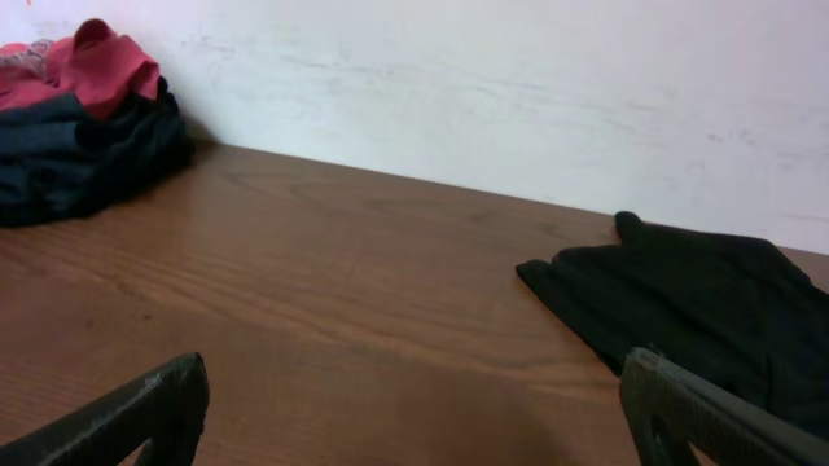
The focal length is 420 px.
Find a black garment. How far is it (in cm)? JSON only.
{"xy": [79, 161], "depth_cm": 40.7}
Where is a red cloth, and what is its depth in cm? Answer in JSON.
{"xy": [96, 65], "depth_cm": 45.6}
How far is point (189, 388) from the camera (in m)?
0.088
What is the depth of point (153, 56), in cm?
62.0
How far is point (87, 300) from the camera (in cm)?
33.9
